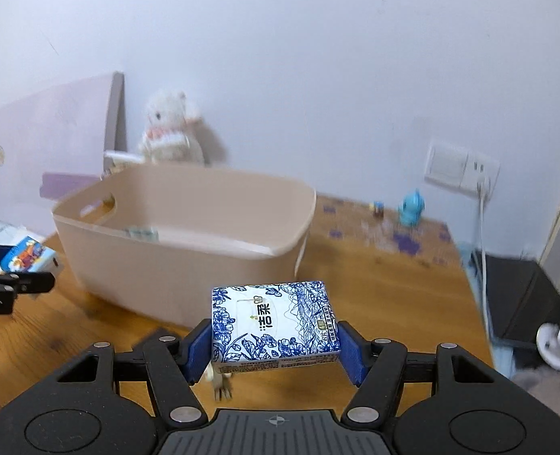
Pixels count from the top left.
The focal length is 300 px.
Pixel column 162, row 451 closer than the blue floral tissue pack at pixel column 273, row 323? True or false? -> True
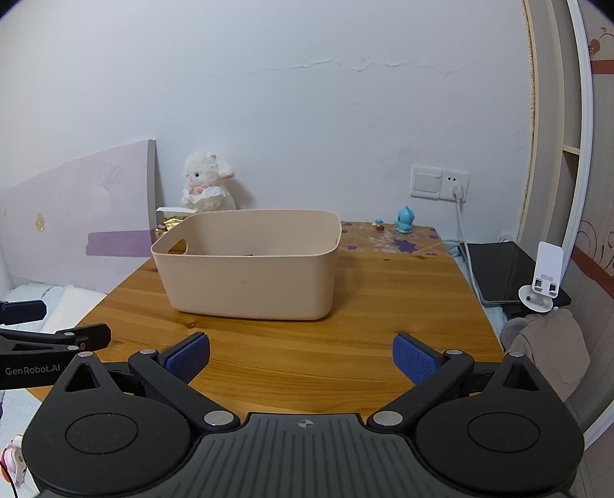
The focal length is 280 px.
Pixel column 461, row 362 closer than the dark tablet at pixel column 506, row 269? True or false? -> True
